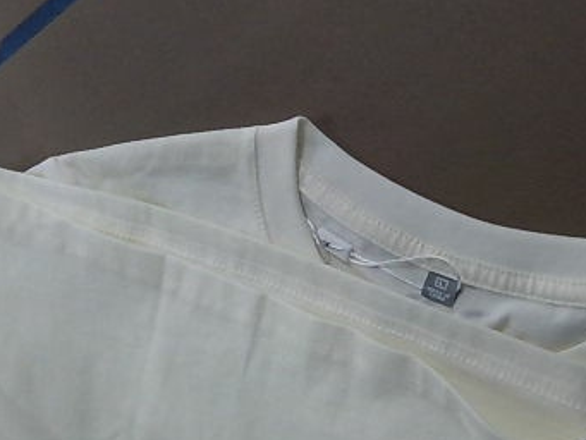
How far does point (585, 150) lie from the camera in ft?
1.04

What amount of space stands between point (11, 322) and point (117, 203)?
0.09 m

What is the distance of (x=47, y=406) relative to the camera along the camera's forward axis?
16.53 inches

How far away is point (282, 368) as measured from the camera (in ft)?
1.23

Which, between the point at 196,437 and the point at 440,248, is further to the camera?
the point at 196,437

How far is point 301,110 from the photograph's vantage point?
358mm

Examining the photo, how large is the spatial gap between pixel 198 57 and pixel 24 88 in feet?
0.32

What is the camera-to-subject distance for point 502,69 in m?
0.33

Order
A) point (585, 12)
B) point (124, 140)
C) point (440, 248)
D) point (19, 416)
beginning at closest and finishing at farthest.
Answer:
point (585, 12), point (440, 248), point (124, 140), point (19, 416)

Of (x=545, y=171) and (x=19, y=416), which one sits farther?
(x=19, y=416)

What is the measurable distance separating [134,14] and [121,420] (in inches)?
7.78

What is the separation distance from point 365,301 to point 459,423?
0.216 feet

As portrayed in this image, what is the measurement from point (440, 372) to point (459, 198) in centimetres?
7.6

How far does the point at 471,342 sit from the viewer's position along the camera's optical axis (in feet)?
1.12

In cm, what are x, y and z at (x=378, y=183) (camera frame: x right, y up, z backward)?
(3.8, 1.6, -34.8)

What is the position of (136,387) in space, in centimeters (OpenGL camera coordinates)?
(-7.5, -8.0, -40.1)

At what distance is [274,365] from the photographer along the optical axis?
375 mm

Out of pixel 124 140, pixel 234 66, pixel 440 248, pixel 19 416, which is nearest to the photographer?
pixel 440 248

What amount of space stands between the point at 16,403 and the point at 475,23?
0.29m

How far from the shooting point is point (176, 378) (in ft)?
1.29

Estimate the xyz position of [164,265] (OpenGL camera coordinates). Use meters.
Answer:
(-0.061, -0.021, -0.389)

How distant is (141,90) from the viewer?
384mm

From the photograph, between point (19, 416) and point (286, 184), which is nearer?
point (286, 184)
